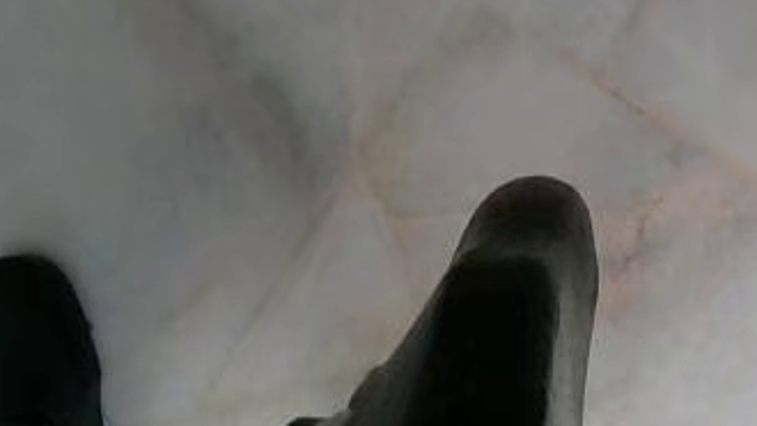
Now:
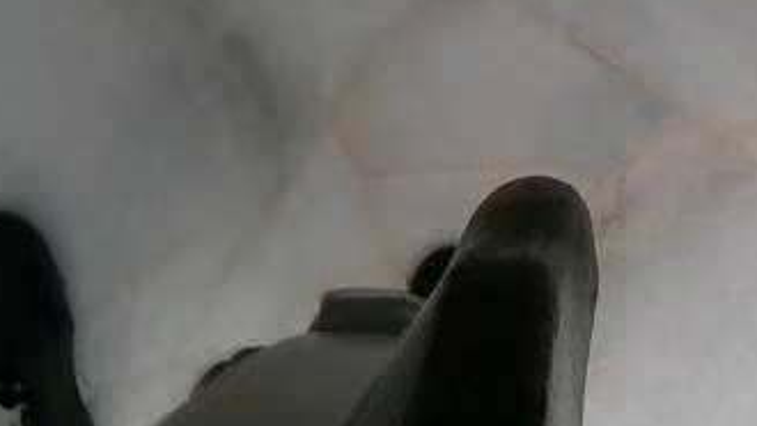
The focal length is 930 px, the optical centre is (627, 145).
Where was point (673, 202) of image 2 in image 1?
[698, 243]
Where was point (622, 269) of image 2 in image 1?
[649, 308]
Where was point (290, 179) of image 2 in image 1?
[319, 221]
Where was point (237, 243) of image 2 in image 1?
[266, 286]
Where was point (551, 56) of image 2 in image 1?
[579, 99]
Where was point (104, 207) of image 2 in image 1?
[130, 250]
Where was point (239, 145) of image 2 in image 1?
[269, 187]
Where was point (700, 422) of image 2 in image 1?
out of view
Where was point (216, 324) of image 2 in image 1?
[245, 367]
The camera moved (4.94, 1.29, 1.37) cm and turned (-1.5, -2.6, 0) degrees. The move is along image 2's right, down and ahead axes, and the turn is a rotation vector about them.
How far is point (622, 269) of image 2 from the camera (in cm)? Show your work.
Match in image 1: (649, 308)
Lens distortion: small
Corrected for the turn = (649, 308) rotated by (1.5, 2.6, 0) degrees = (691, 283)
Parallax in x = 691 - 622 = 69 px
Pixels from centre = 691 - 627 = 64 px
Depth = (focal length * move right - pixels from centre * move ahead) / parallax = (930 * 4.94 - 64 * 1.37) / 69 = (4594.2 - 87.68) / 69 = 4506.52 / 69 = 65.3 cm
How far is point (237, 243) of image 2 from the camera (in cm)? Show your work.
Match in image 1: (266, 286)
Lens distortion: small
Corrected for the turn = (266, 286) rotated by (1.5, 2.6, 0) degrees = (315, 259)
Parallax in x = 315 - 237 = 78 px
Pixels from centre = 315 - 627 = -312 px
Depth = (focal length * move right - pixels from centre * move ahead) / parallax = (930 * 4.94 - (-312) * 1.37) / 78 = (4594.2 - (-427.44)) / 78 = 5021.64 / 78 = 64.4 cm
